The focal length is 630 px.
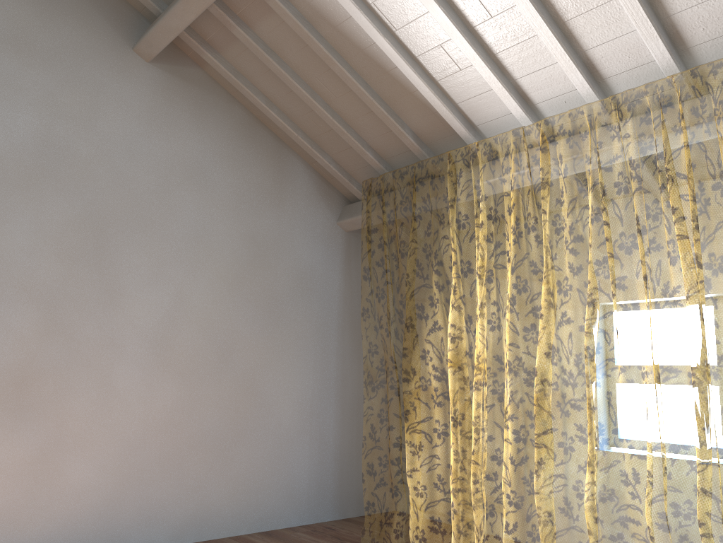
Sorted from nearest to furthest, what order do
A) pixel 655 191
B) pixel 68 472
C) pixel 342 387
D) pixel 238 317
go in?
pixel 68 472 → pixel 238 317 → pixel 342 387 → pixel 655 191

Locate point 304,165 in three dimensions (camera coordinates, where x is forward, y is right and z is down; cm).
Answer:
(508, -46, -86)

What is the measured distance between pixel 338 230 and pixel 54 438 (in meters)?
2.60

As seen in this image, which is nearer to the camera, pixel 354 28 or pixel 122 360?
pixel 354 28

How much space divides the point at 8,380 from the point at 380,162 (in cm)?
279

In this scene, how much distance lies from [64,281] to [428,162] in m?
10.8

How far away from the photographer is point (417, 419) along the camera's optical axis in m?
22.0

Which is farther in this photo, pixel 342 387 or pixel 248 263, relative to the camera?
pixel 342 387

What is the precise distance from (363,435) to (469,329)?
12.0ft

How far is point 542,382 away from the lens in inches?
775

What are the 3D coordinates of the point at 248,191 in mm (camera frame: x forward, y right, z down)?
(4702, -851, -602)

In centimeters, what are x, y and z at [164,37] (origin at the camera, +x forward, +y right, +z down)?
(401, -126, -149)

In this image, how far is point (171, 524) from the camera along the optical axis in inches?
159

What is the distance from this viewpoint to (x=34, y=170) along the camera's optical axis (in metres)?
3.75

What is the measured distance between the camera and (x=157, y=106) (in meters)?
4.31

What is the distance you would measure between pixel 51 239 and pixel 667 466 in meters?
10.1

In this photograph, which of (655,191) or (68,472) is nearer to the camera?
(68,472)

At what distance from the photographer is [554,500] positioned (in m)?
11.6

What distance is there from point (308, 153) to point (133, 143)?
4.26 feet

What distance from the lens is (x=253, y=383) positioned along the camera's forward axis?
455 centimetres

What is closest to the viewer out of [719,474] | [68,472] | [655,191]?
[68,472]

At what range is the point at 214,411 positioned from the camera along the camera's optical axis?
433 centimetres

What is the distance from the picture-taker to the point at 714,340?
10.2 metres
